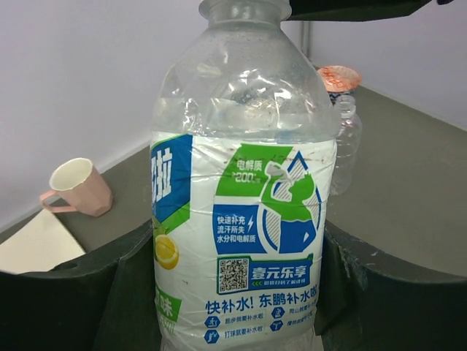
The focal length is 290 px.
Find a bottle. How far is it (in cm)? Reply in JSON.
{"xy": [245, 128], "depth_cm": 7.6}
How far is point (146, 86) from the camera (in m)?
0.692
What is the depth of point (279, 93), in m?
0.080
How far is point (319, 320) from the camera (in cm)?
10.8
